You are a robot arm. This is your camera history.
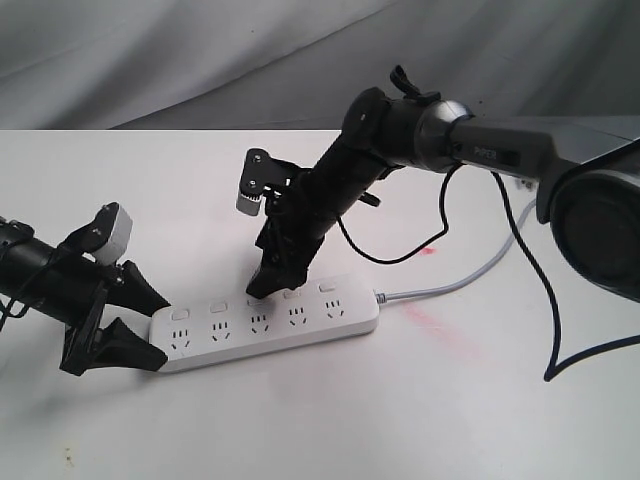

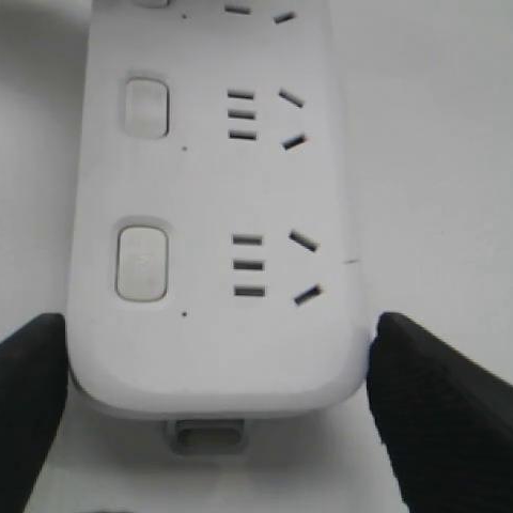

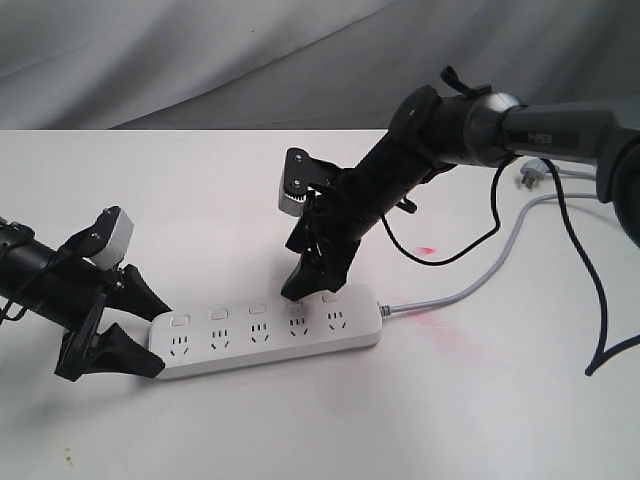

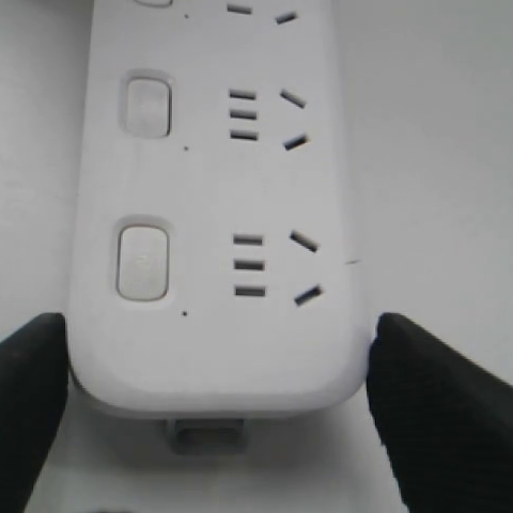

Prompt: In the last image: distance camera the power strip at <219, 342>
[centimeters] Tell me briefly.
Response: The power strip at <219, 342> sits about 10.3 cm away.

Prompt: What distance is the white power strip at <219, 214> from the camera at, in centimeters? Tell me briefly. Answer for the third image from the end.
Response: 11.4 cm, roughly.

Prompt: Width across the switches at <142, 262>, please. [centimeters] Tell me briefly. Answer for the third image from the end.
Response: Just about 1.0 cm.

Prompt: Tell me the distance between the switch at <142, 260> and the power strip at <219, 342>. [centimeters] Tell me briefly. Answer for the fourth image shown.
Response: The distance is about 2.3 cm.

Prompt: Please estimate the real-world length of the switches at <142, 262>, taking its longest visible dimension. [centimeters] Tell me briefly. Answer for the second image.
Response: That's around 1.6 cm.

